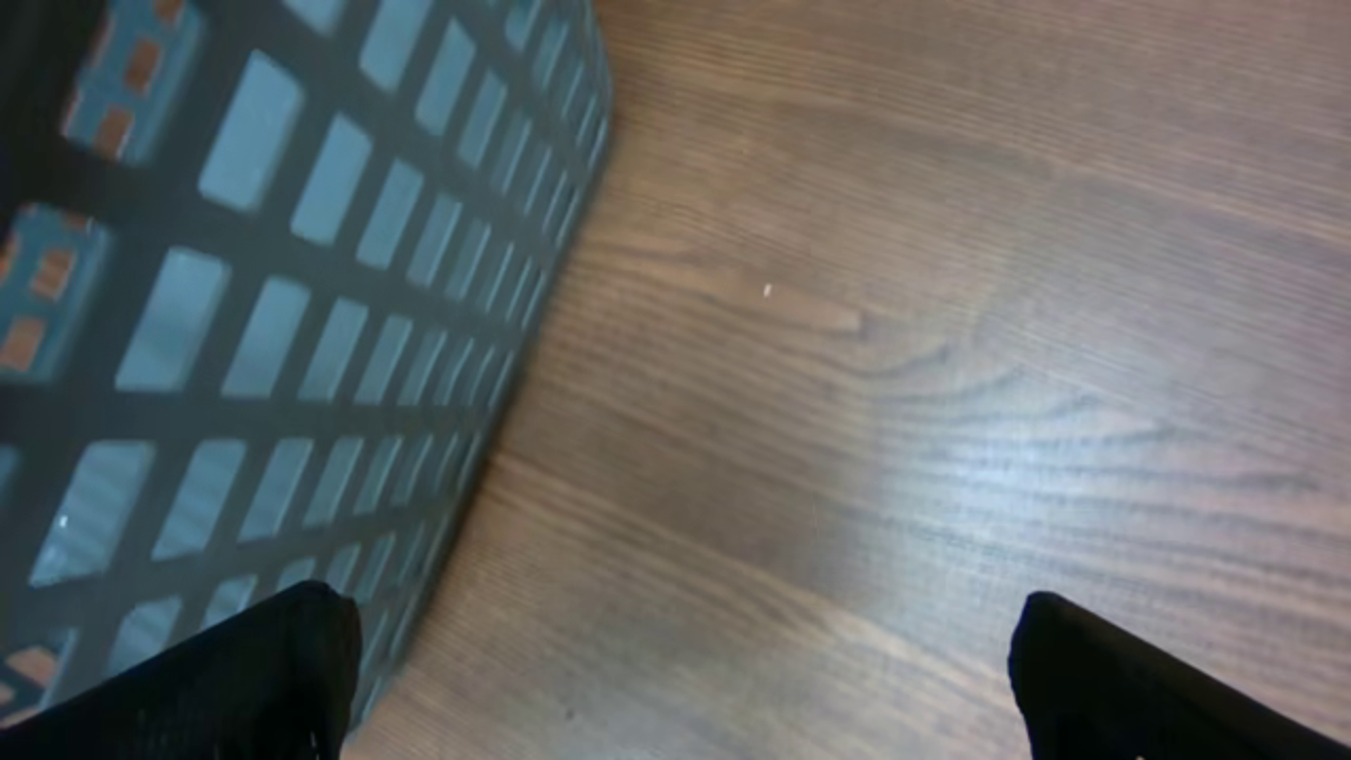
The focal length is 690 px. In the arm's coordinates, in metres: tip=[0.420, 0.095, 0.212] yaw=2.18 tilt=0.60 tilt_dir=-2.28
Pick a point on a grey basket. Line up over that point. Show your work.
Grey basket: pixel (292, 229)
Going straight down, the gripper lands at: (755, 518)
Offset right in the image ≈ -0.084 m
Offset up in the image ≈ 0.070 m
Image right, in the arm's axes = (cos(yaw), sin(yaw)) = (cos(2.18), sin(2.18)) = (-0.572, 0.820)
Image up, in the arm's axes = (-sin(yaw), cos(yaw)) = (-0.820, -0.572)
Move = offset right × image right + offset up × image up = -0.084 × (-0.572, 0.820) + 0.070 × (-0.820, -0.572) = (-0.009, -0.109) m
Target = tip + move = (0.420, 0.095) + (-0.009, -0.109) = (0.411, -0.014) m
Length of the move = √((-0.009)² + (-0.109)²) = 0.109 m
Lined up already (within 0.02 m)? 0.109 ≥ 0.02, so no
